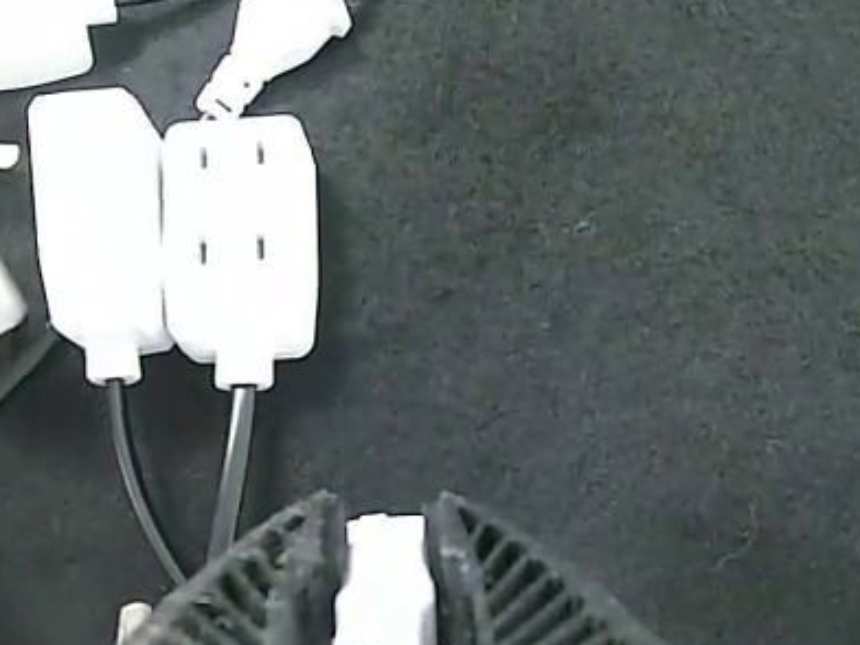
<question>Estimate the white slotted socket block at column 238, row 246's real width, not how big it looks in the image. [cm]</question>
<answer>about 3.1 cm</answer>
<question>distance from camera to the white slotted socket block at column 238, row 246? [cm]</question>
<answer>about 20.1 cm</answer>
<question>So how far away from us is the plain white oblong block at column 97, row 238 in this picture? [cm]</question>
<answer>about 19.3 cm</answer>
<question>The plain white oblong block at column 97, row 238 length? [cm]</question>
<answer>about 5.7 cm</answer>
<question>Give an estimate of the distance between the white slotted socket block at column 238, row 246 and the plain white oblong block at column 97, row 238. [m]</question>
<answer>about 0.027 m</answer>
